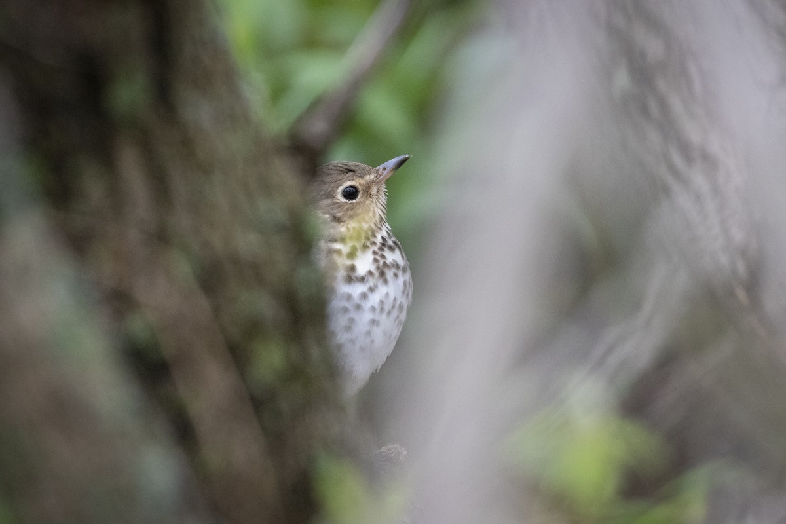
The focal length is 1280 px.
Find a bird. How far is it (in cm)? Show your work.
Pixel: (361, 265)
Endpoints: (354, 162), (365, 381)
Span in the image = √((365 - 354)² + (381 - 162)²) = 219 px
True span ≈ 9.3 cm
Depth = focal length · true span / span in the image = 1280 · 9.3 / 219 = 54.4 cm
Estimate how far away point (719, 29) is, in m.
0.338
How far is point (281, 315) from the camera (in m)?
0.374
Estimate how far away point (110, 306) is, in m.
0.349
